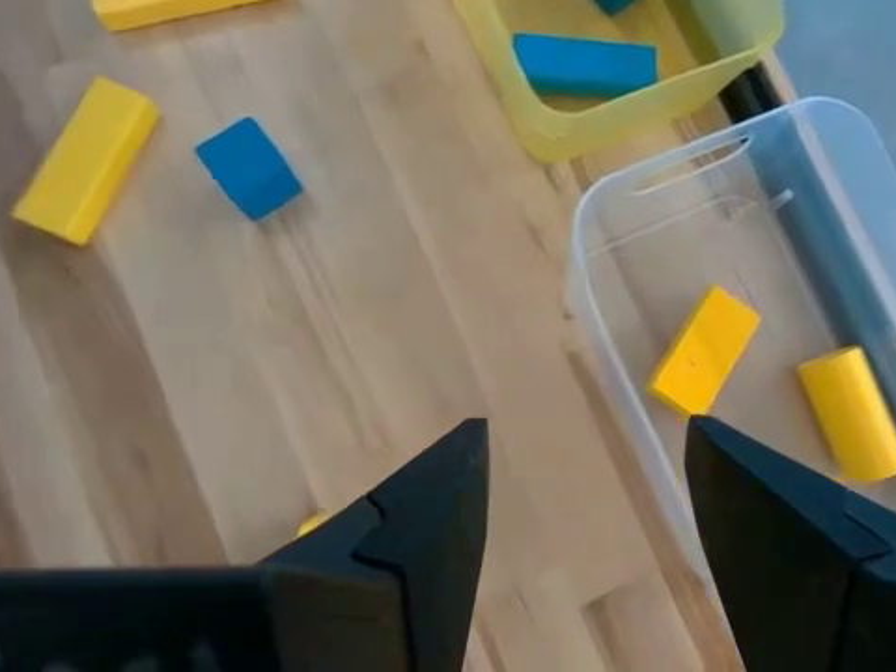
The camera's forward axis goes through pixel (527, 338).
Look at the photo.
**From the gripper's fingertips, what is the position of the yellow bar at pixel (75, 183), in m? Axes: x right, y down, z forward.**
(-0.221, -0.088, 0.163)

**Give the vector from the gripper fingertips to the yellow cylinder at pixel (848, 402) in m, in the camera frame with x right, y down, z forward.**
(0.139, 0.013, 0.183)

